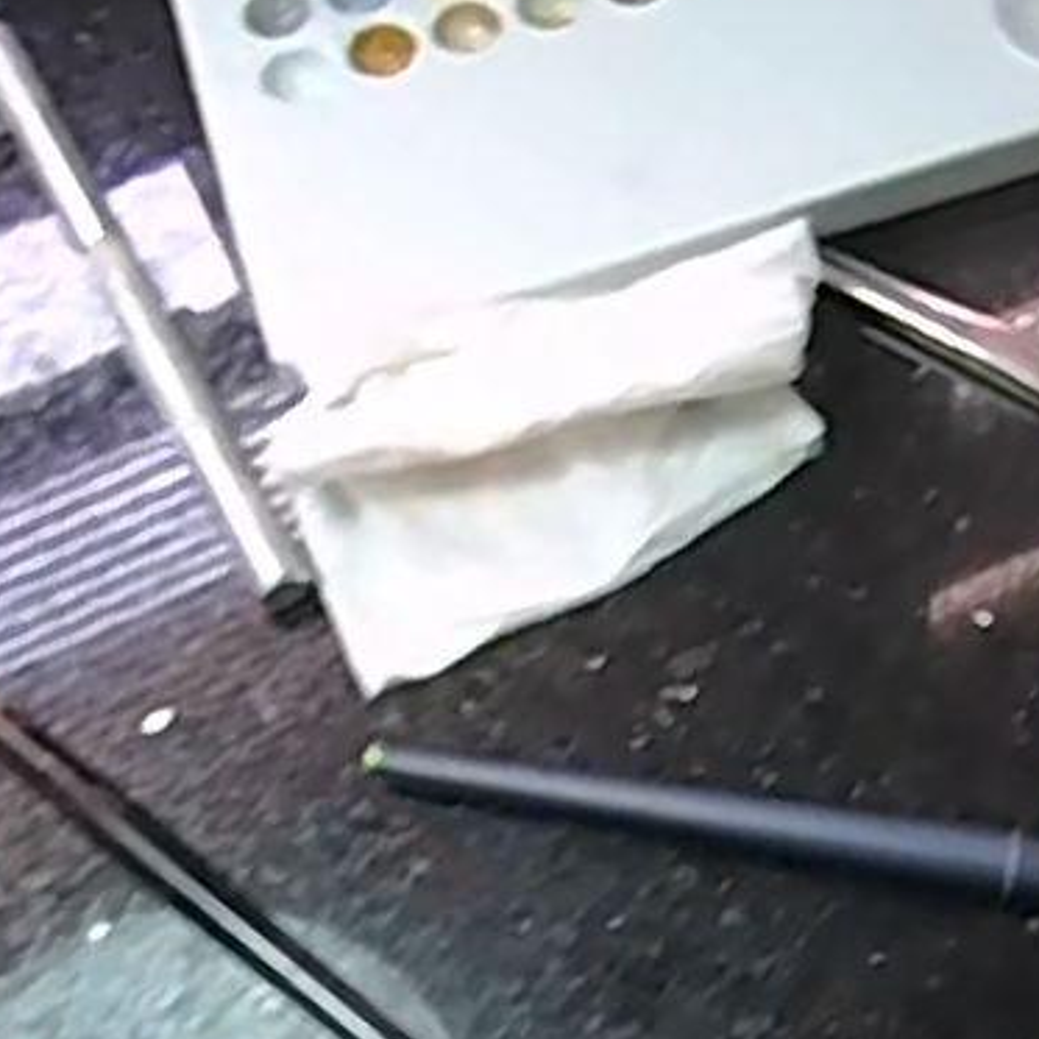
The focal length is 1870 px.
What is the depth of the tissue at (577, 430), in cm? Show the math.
Opposite edges: (298, 537), (816, 291)
True span ≈ 8.0 cm
Apparent span = √((816 − 298)² + (537 − 291)²) = 573 px
Depth = focal length × true span ÷ apparent span = 1870 × 8.0 ÷ 573 = 26.1 cm
